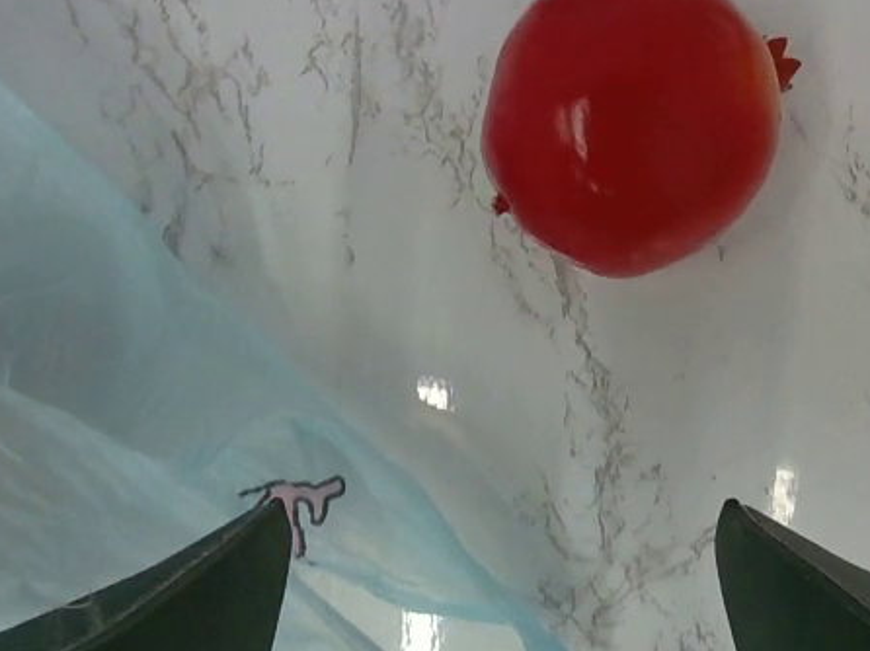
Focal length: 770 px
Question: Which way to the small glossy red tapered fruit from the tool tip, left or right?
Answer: Right

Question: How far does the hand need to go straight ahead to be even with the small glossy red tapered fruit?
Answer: 3.4 inches

